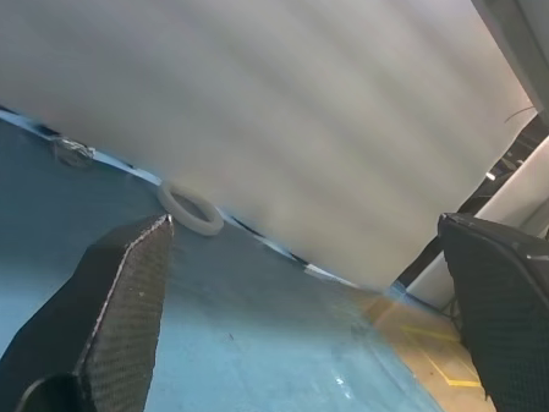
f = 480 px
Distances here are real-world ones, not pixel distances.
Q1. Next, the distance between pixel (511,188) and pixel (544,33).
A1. 45 cm or so.

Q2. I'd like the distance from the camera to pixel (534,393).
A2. I'd estimate 7 cm.

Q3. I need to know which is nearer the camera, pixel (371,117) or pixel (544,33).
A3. It looks like pixel (544,33) is nearer.

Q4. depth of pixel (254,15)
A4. 54 cm or so.

